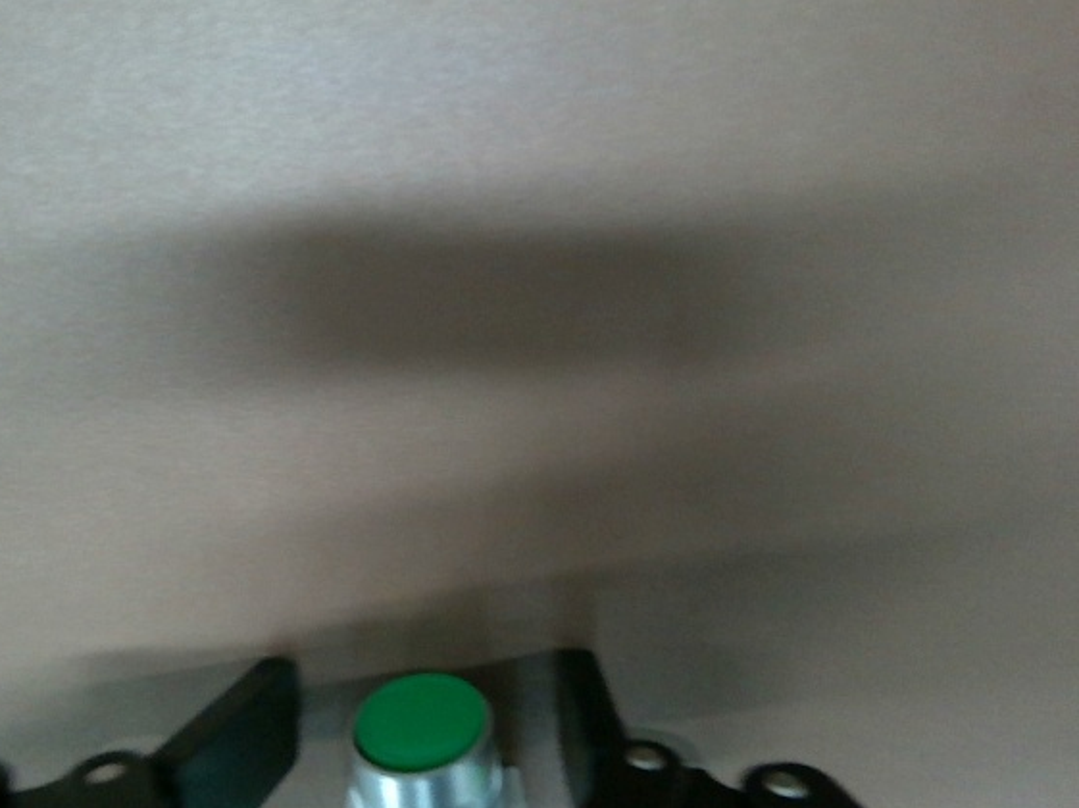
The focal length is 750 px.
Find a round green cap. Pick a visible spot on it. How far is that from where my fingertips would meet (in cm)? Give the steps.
Where the fingertips would meet: at (422, 686), depth ~ 16.4 cm
Round green cap: at (422, 718), depth ~ 13.9 cm
Forward = object depth - fingertip depth = 13.9 - 16.4 = -2.5 cm
Right of the fingertips ~ 0.1 cm
Down from the fingertips ~ -0.4 cm
Distance = sqrt(forward**2 + right**2 + down**2) = sqrt((-2.5)**2 + 0.1**2 + (-0.4)**2) = 2.5 cm
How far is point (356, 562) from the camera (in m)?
0.140
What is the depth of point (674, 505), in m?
0.141
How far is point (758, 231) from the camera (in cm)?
12.7
